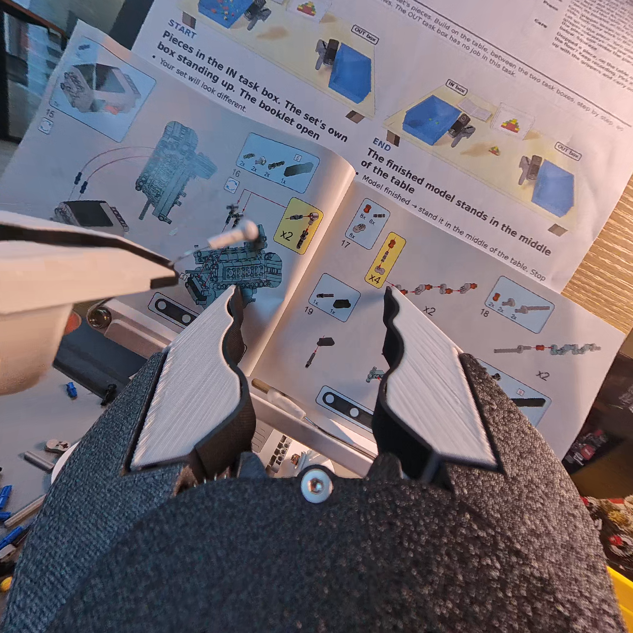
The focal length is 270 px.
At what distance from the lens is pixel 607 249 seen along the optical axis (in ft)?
0.488

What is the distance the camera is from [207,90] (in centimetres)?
15.1

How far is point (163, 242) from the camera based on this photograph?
0.475 feet

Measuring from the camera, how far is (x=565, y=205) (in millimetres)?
147

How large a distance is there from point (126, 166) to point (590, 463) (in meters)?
0.498

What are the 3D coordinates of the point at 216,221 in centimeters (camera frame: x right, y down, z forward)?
(-5.2, -5.0, 13.8)

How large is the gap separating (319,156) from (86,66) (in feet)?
0.454

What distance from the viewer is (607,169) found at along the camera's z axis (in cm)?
14.8

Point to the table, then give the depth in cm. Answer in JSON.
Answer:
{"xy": [41, 421], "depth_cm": 22.9}

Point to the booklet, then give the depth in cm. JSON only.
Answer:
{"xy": [342, 222], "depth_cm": 14.7}

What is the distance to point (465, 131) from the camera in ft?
0.490

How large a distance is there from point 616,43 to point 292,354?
0.272m

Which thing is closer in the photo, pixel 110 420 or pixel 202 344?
pixel 110 420

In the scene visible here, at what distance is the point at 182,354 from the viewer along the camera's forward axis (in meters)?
0.089

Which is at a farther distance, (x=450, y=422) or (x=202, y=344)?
(x=202, y=344)

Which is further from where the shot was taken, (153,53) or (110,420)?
(153,53)

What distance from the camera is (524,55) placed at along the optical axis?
154 millimetres

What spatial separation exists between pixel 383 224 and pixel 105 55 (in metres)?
0.177

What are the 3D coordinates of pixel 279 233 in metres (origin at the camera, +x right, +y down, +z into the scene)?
(-0.020, -0.044, 0.141)
